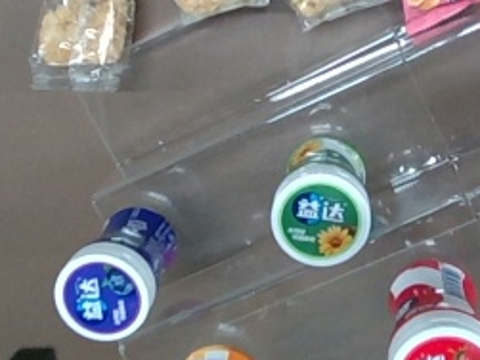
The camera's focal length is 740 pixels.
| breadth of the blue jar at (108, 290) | 5.0 cm |
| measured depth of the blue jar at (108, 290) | 41.9 cm |
